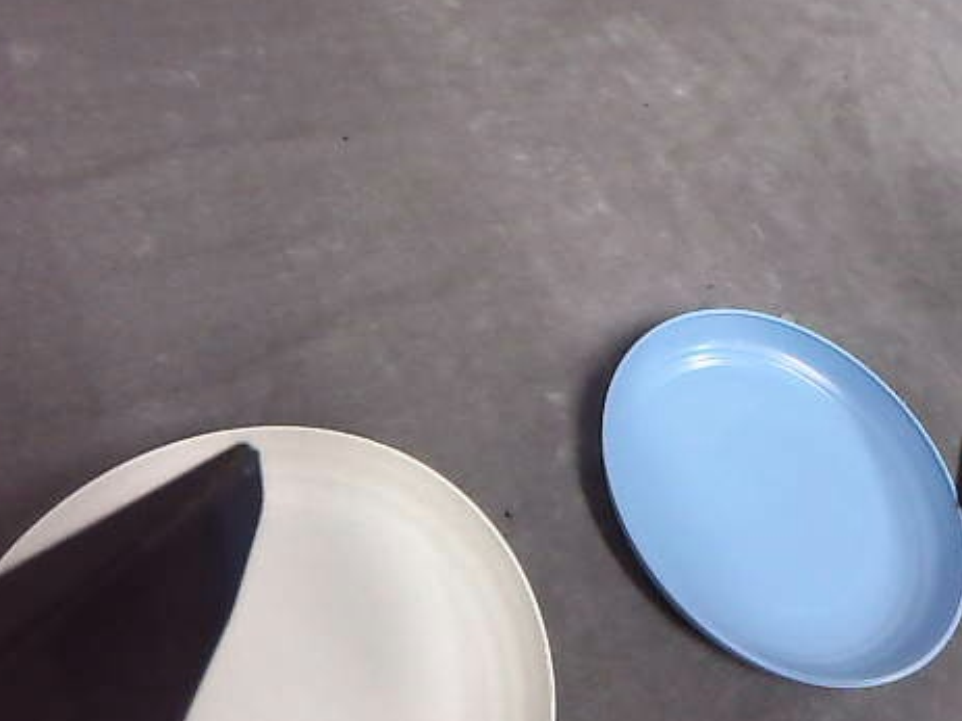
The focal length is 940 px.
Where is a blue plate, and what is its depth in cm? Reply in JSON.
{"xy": [786, 497], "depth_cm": 47.6}
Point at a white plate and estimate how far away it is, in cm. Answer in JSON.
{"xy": [383, 616], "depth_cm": 37.4}
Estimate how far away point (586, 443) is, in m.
0.462
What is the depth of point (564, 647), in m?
0.393
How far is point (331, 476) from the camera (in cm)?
39.2
